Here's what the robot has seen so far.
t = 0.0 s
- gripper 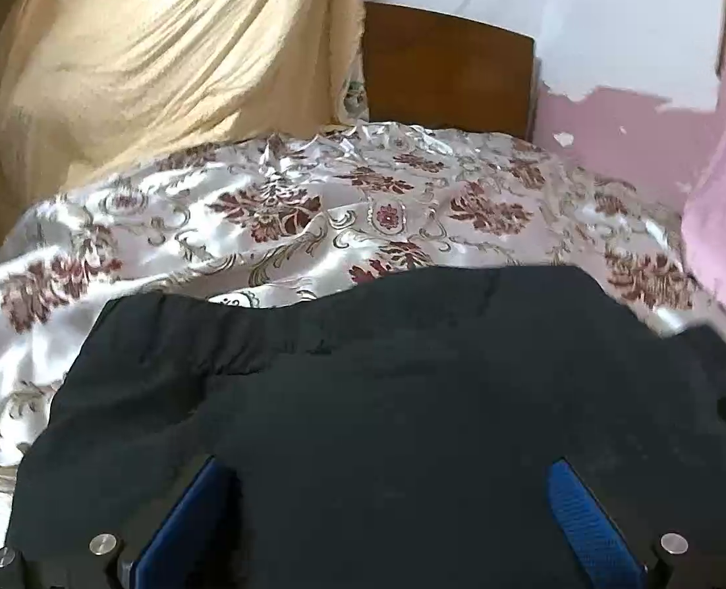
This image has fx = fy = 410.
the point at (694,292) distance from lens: 44.6 centimeters
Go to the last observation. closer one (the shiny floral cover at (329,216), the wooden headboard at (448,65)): the shiny floral cover
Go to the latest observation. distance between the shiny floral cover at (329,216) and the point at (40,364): 38.5 centimeters
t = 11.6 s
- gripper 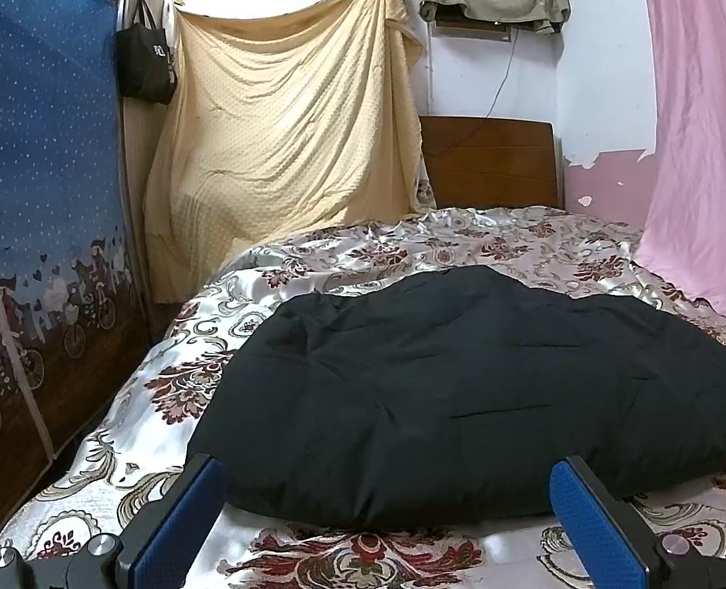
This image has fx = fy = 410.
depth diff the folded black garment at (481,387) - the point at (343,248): -80.7 centimeters
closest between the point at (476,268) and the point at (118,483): the point at (118,483)
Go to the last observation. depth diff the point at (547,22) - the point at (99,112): 61.1 centimeters
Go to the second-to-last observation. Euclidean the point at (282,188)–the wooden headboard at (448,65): 111.4 centimeters
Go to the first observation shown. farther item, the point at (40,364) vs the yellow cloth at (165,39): the yellow cloth at (165,39)
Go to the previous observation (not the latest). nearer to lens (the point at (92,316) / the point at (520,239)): the point at (92,316)
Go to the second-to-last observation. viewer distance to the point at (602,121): 113.5 centimeters
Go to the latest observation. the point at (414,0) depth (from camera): 168.8 centimeters
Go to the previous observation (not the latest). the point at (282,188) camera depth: 58.3 centimeters
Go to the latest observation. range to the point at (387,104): 173.5 centimeters
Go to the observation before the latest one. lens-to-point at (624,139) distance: 104.4 centimeters
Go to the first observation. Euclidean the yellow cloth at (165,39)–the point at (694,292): 124.4 centimeters
